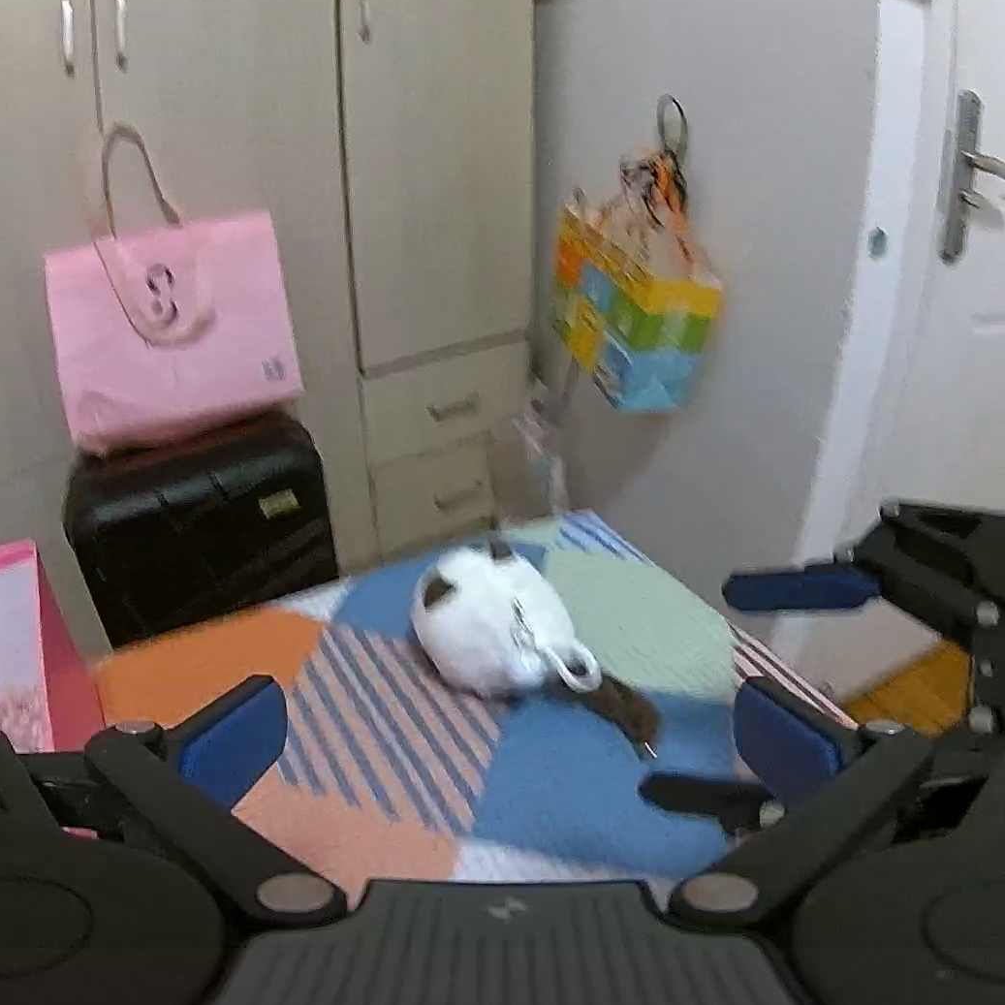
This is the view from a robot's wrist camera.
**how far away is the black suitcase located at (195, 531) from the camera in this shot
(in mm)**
The camera is separated from the black suitcase located at (195, 531) by 845 millimetres.

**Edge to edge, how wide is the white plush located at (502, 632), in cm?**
The breadth of the white plush located at (502, 632) is about 7.1 centimetres.

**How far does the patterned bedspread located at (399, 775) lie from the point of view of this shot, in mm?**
The patterned bedspread located at (399, 775) is at a depth of 333 millimetres.

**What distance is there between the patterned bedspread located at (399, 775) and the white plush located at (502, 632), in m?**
The straight-line distance between the patterned bedspread located at (399, 775) and the white plush located at (502, 632) is 0.087 metres.

